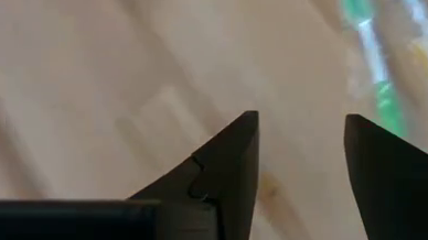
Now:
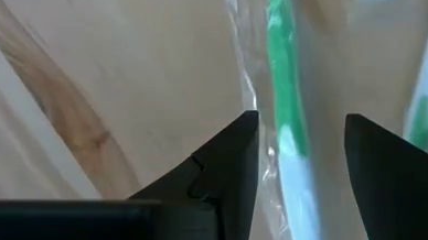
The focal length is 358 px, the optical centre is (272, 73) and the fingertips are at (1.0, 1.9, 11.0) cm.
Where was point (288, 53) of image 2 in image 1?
[397, 123]
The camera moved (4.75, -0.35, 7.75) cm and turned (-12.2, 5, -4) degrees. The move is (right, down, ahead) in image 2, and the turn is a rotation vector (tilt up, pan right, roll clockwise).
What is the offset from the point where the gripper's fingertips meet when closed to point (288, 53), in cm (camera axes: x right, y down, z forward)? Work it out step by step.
Same point in image 1: (397, 123)
Lens distortion: small
Corrected for the turn = (397, 123) rotated by (12.2, -5, 4) degrees = (361, 53)
Shift in x = 361 - 288 = 73 px
Pixels from centre = 361 - 272 = 89 px
Depth = (focal length × move right - pixels from centre × move ahead) / shift = (358 × 4.75 - 89 × 7.75) / 73 = (1700.5 - 689.75) / 73 = 1010.75 / 73 = 13.8 cm
Right of the camera = (x - centre x) × depth / focal length = (288 - 272) × 13.8 / 358 = 0.6 cm
Down from the camera = (y - centre y) × depth / focal length = (53 - 73) × 13.8 / 358 = -0.8 cm
From the fingertips = (right, down, depth) - fingertips = (0.6, -0.8, 13.8) - (1.0, 1.9, 11.0) = (-0.4, -2.7, 2.8) cm
Between the fingers? no
